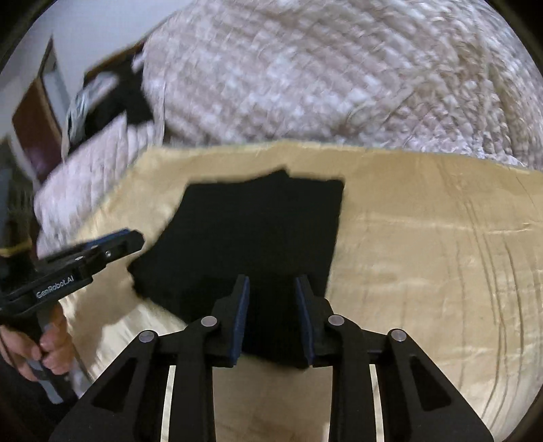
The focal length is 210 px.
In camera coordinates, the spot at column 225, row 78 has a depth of 369mm.
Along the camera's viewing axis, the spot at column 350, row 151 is 313mm out.
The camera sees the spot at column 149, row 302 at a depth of 194mm.
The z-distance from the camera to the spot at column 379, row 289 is 149mm.
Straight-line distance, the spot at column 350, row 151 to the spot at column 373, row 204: 139mm.
